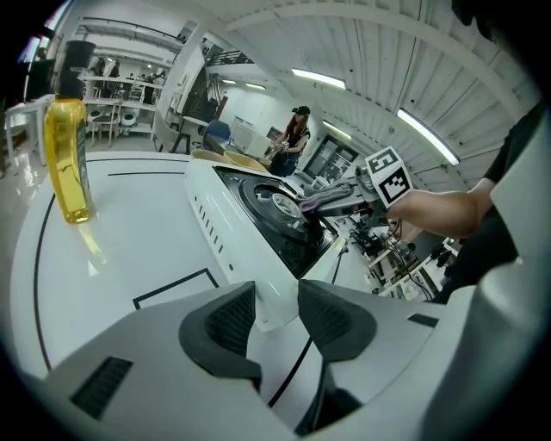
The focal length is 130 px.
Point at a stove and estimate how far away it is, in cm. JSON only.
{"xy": [259, 236], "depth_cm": 12.4}
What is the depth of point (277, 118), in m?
4.13
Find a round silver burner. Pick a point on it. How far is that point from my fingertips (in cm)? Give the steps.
Where the fingertips would meet: at (284, 279), depth ~ 11.0 cm
Round silver burner: at (286, 206), depth ~ 20.6 cm
Ahead = object depth - fingertip depth = 20.6 - 11.0 = 9.6 cm
Right of the fingertips ~ 0.9 cm
Down from the fingertips ~ -7.4 cm
Total distance = sqrt(ahead**2 + right**2 + down**2) = sqrt(9.6**2 + 0.9**2 + (-7.4)**2) = 12.2 cm
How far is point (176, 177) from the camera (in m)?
0.26
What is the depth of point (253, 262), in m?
0.11
